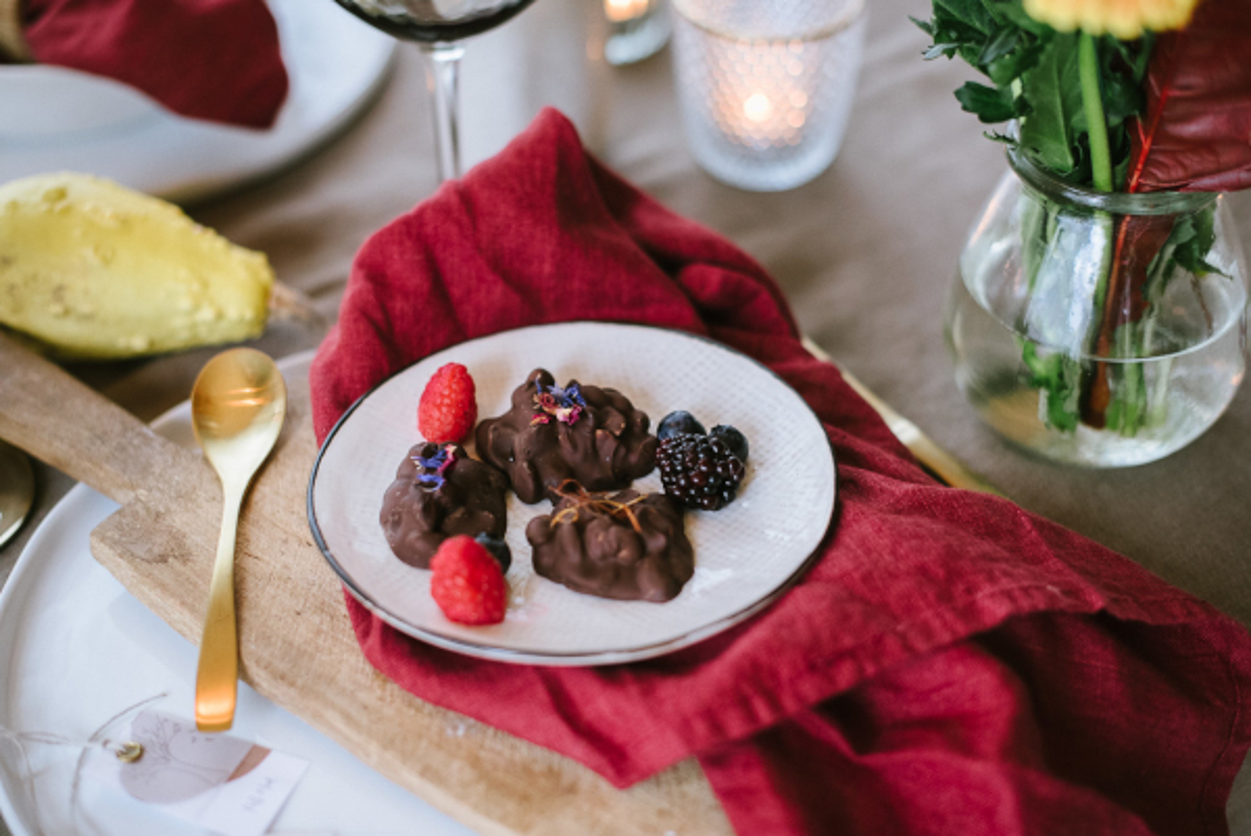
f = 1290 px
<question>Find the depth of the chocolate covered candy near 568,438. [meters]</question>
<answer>~0.392m</answer>
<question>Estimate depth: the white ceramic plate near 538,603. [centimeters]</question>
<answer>~36.1cm</answer>
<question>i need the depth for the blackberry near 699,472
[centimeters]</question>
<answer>~37.6cm</answer>
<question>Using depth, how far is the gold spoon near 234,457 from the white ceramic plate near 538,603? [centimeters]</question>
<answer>~13.1cm</answer>
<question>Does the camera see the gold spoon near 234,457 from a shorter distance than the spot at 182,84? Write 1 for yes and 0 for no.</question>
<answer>1</answer>
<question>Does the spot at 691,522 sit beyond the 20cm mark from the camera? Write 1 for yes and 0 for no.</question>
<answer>1</answer>
